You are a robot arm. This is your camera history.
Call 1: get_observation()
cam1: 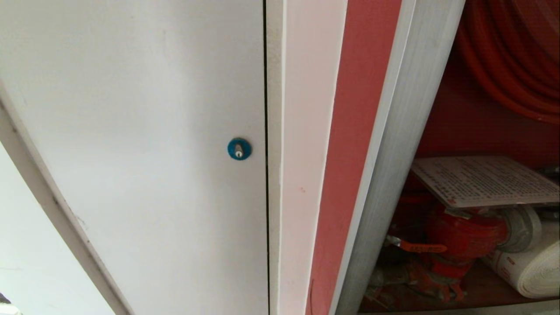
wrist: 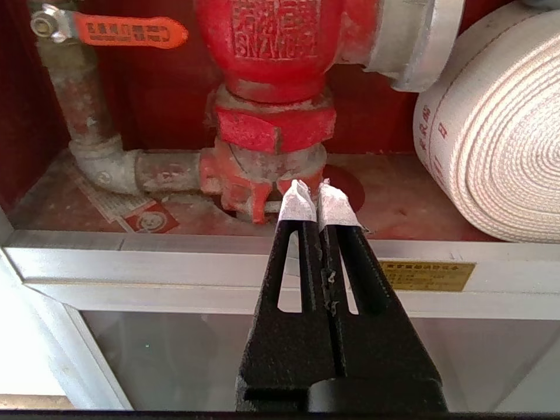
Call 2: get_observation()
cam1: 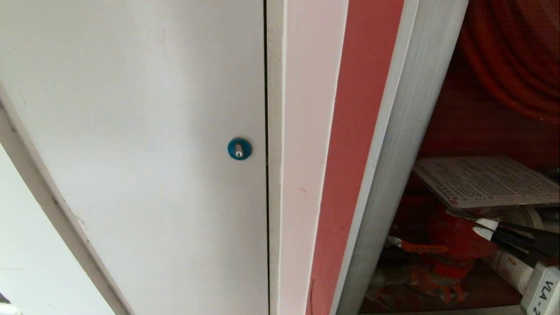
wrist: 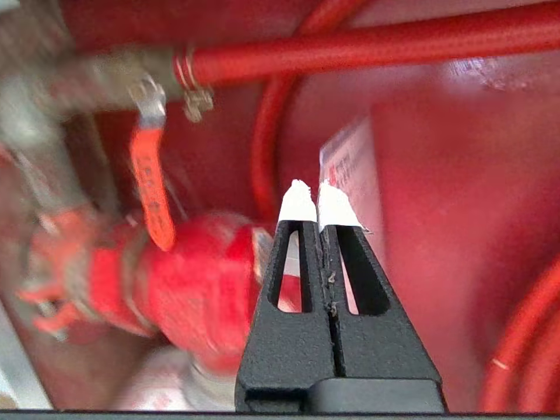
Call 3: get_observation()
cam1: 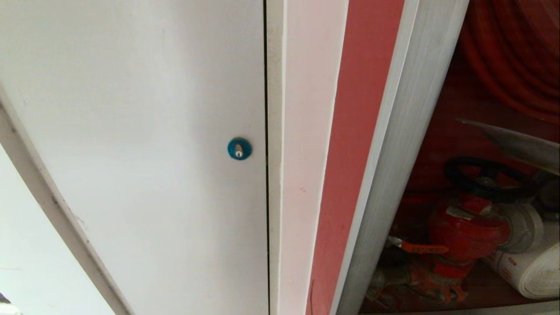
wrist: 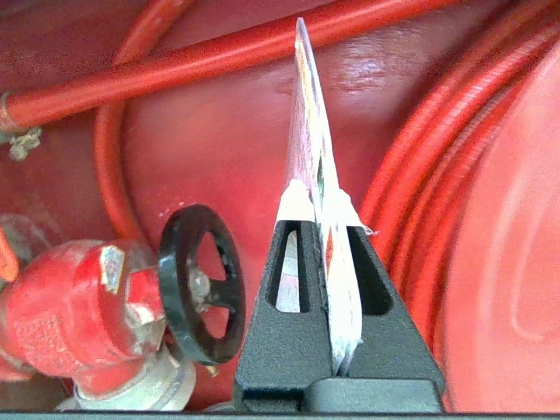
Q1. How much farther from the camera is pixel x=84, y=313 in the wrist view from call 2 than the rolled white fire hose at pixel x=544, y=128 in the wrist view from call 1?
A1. 4.4 cm.

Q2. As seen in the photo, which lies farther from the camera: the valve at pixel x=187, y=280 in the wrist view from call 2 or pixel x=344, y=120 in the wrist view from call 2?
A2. Pixel x=344, y=120 in the wrist view from call 2.

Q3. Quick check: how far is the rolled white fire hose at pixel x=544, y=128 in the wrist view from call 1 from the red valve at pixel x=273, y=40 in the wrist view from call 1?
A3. Roughly 18.9 cm.

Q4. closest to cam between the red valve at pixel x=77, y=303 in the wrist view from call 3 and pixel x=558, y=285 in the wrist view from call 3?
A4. Pixel x=558, y=285 in the wrist view from call 3.

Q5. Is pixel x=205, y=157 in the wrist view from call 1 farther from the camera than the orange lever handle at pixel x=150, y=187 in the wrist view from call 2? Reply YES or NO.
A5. YES.

